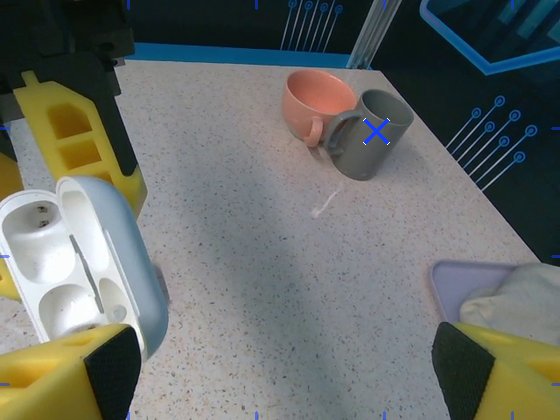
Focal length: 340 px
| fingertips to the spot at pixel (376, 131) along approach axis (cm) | 40 |
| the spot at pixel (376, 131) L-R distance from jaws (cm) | 13 to the right |
